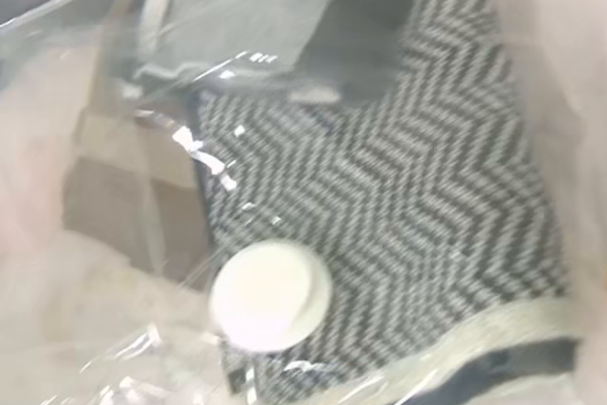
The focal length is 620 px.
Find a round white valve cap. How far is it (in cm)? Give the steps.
Position in the image: (276, 286)
Edge pixels: (211, 296), (330, 296)
Size in the image = 330 − 211 = 119 px
Real size ≈ 5.6 cm
Depth = focal length × real size / size in the image = 620 × 5.6 / 119 = 29.2 cm
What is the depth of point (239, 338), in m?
0.277
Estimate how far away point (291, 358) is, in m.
0.285
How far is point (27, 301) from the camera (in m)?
0.512
